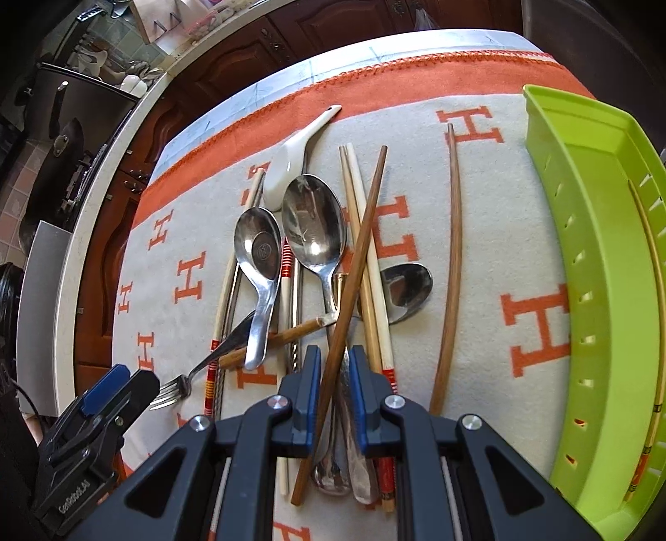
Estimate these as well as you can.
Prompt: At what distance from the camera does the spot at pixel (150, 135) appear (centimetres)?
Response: 43.7

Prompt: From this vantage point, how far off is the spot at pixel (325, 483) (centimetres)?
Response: 12.0

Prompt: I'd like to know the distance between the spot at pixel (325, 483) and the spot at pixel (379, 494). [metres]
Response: 0.034

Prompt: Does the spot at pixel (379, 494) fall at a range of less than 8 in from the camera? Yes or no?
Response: yes

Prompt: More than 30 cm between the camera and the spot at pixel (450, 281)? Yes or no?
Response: no

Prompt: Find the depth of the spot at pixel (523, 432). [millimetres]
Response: 90

